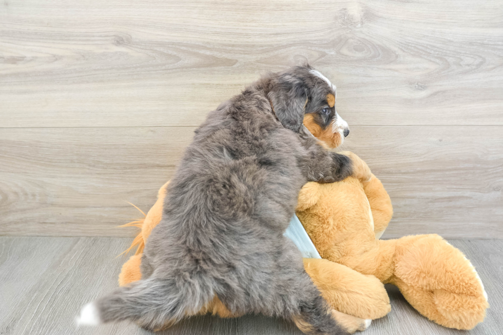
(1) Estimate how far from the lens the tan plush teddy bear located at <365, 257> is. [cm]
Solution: Depth: 60.3 centimetres.
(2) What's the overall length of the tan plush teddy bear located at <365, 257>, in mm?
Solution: 490 millimetres, roughly.
